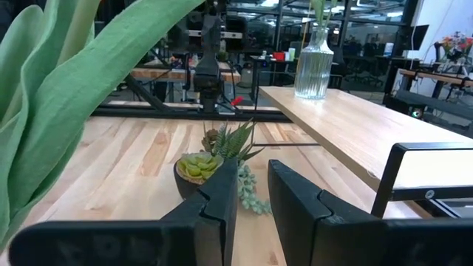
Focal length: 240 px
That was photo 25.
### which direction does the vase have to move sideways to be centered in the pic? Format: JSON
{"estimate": "left"}

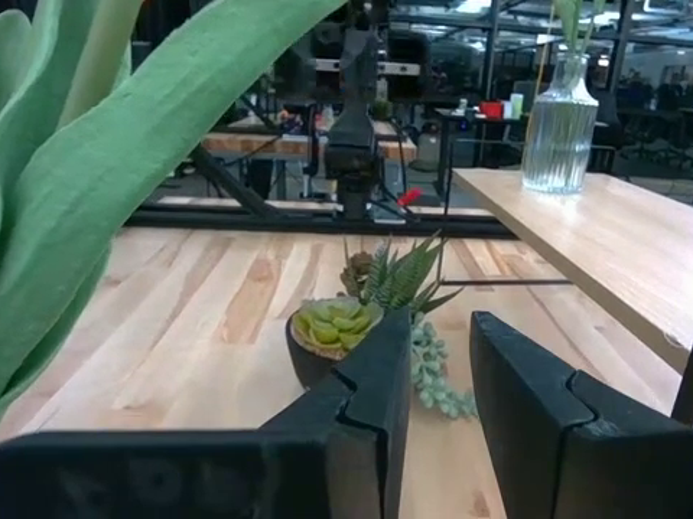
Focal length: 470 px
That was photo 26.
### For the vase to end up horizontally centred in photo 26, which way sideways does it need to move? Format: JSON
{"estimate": "left"}

